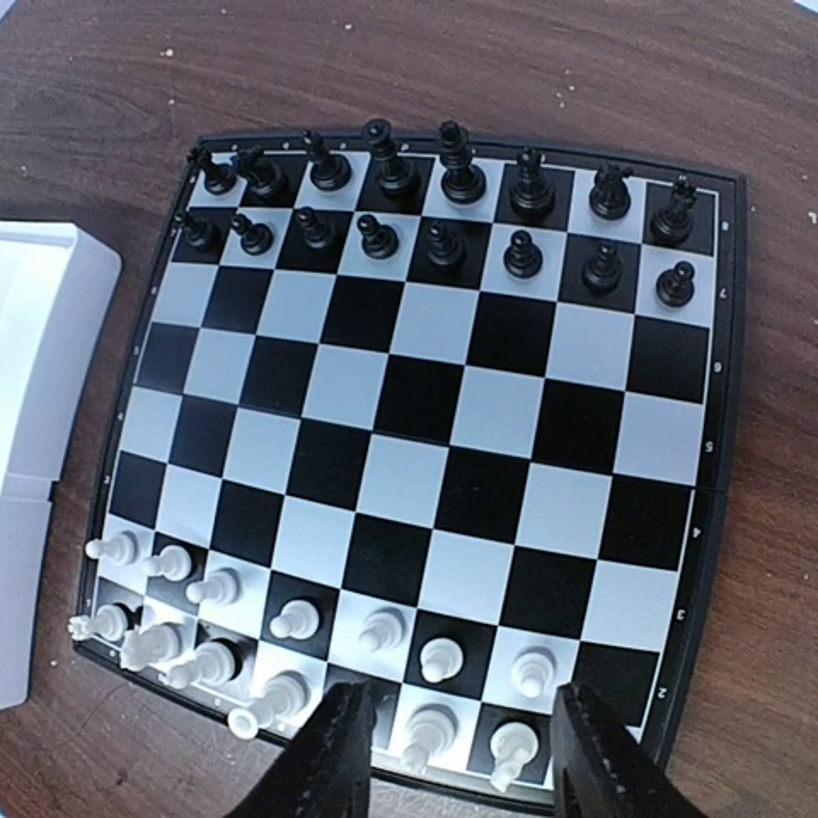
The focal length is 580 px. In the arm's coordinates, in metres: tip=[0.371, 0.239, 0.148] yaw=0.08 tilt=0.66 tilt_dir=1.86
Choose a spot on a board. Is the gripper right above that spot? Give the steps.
Board: pixel (483, 452)
Spot straight below the gripper: (512, 620)
Gap right in the picture ≈ -0.010 m
Gap up in the picture ≈ 0.065 m
Picture right, in the arm's axes = (cos(yaw), sin(yaw)) = (cos(0.08), sin(0.08)) = (0.997, 0.080)
Picture up, in the arm's axes = (-sin(yaw), cos(yaw)) = (-0.080, 0.997)
Move = gap right × picture right + gap up × picture up = -0.010 × (0.997, 0.080) + 0.065 × (-0.080, 0.997) = (-0.015, 0.064) m
Goal = tip + move = (0.371, 0.239) + (-0.015, 0.064) = (0.356, 0.303) m
Length of the move = √((-0.015)² + 0.064²) = 0.066 m
Lined up (within 0.02 m)? 0.066 ≥ 0.02, so no
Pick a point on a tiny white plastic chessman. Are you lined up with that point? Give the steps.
Tiny white plastic chessman: pixel (513, 745)
Spot straight below the gripper: (512, 620)
Gap right in the picture ≈ 0.000 m
Gap up in the picture ≈ -0.047 m
Picture right, in the arm's axes = (cos(yaw), sin(yaw)) = (cos(0.08), sin(0.08)) = (0.997, 0.080)
Picture up, in the arm's axes = (-sin(yaw), cos(yaw)) = (-0.080, 0.997)
Move = gap right × picture right + gap up × picture up = 0.000 × (0.997, 0.080) + (-0.047) × (-0.080, 0.997) = (0.004, -0.047) m
Goal = tip + move = (0.371, 0.239) + (0.004, -0.047) = (0.375, 0.192) m
Length of the move = √(0.004² + (-0.047)²) = 0.047 m
Lined up (within 0.02 m)? 0.047 ≥ 0.02, so no
